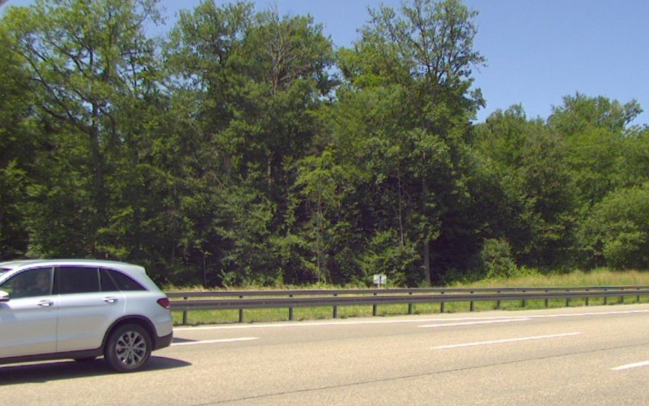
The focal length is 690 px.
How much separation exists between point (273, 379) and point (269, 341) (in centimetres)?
524

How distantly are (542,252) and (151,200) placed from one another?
35.5m

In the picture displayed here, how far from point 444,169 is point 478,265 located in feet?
29.4

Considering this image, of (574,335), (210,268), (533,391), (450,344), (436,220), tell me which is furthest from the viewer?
(210,268)

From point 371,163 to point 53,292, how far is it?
4903 cm

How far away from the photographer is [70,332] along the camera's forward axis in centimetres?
950

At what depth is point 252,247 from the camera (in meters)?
58.9

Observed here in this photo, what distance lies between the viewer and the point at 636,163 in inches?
3256

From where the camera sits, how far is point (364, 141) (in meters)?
57.3

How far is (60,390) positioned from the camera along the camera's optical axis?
8.44 m

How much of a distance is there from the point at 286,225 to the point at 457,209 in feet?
49.4

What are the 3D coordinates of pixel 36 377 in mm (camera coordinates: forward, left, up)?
(9425, 4066, -2354)

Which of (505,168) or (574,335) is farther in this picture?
(505,168)

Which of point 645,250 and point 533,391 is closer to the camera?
point 533,391

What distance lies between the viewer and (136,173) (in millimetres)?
50549

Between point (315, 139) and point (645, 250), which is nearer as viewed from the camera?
point (315, 139)

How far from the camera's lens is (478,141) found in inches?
2901

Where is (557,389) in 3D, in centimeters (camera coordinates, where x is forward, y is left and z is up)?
(893, -300, -231)

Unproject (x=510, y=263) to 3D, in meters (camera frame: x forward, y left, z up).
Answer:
(59.31, -15.68, -4.96)

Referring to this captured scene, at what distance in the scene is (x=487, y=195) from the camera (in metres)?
63.5

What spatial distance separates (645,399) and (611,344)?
6.80 meters

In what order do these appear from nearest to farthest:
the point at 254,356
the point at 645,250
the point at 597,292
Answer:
the point at 254,356 → the point at 597,292 → the point at 645,250

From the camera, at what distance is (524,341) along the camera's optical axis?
15.1 m
